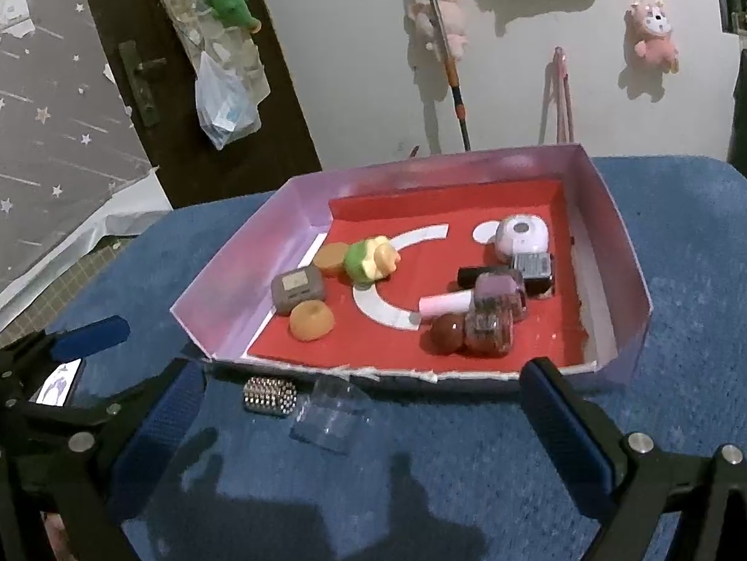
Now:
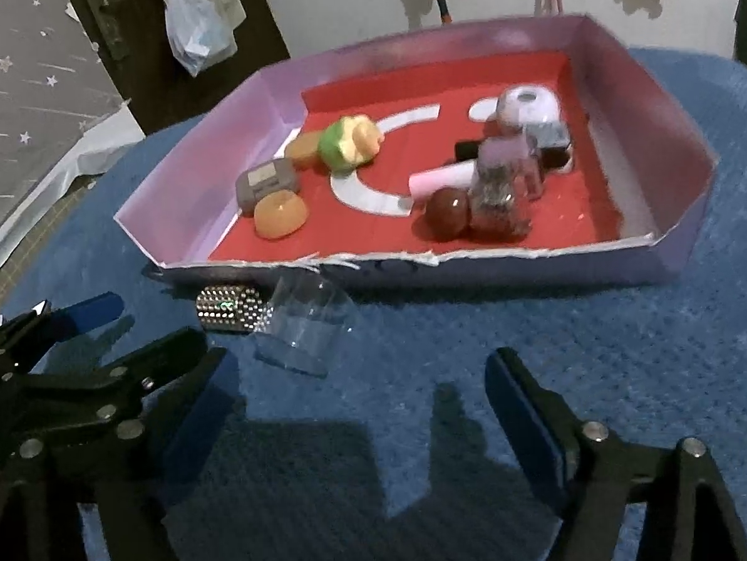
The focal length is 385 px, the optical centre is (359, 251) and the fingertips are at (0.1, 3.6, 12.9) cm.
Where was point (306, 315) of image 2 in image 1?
[333, 406]
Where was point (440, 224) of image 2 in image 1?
[442, 343]
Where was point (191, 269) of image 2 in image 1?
[240, 364]
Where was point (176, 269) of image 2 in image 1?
[225, 362]
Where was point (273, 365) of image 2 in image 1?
[307, 443]
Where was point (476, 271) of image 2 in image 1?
[465, 385]
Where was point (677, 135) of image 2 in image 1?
[632, 274]
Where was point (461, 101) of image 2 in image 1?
[467, 222]
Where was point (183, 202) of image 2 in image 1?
[225, 296]
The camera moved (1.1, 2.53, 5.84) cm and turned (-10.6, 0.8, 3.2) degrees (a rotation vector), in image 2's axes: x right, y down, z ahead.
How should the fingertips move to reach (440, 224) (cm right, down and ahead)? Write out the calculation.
Same point in image 1: (442, 343)
Lens distortion: too large to triangulate
Estimated depth ~ 19.7 cm
Right of the camera = (x - centre x) * depth / focal length = (440 - 359) * 19.7 / 385 = 4.1 cm
Down from the camera = (y - centre y) * depth / focal length = (224 - 251) * 19.7 / 385 = -1.4 cm
From the fingertips = (right, down, depth) - fingertips = (4.1, -1.4, 19.7) - (0.1, 3.6, 12.9) = (4.0, -5.0, 6.8) cm
Would closing now pinch that exact spot? no
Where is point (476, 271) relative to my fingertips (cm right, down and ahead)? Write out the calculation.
Same point in image 1: (465, 385)
Lens distortion: too large to triangulate
Estimated depth ~ 15.4 cm
Right of the camera = (x - centre x) * depth / focal length = (476 - 359) * 15.4 / 385 = 4.7 cm
Down from the camera = (y - centre y) * depth / focal length = (271 - 251) * 15.4 / 385 = 0.8 cm
From the fingertips = (right, down, depth) - fingertips = (4.7, 0.8, 15.4) - (0.1, 3.6, 12.9) = (4.6, -2.8, 2.5) cm
Would closing now pinch that exact spot? no
